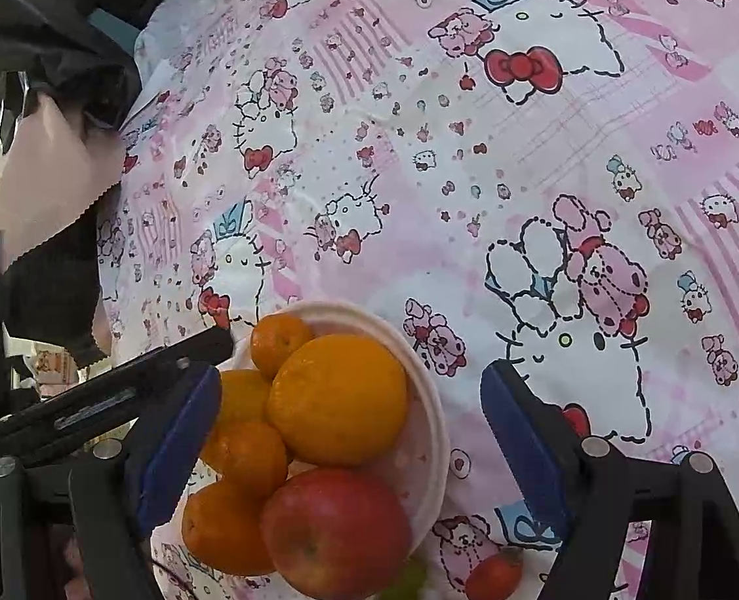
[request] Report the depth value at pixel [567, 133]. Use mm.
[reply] About 197 mm.
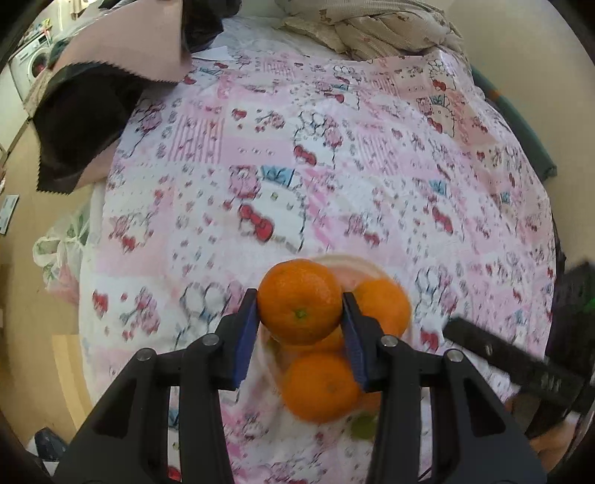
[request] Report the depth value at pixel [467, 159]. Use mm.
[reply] About 500 mm.
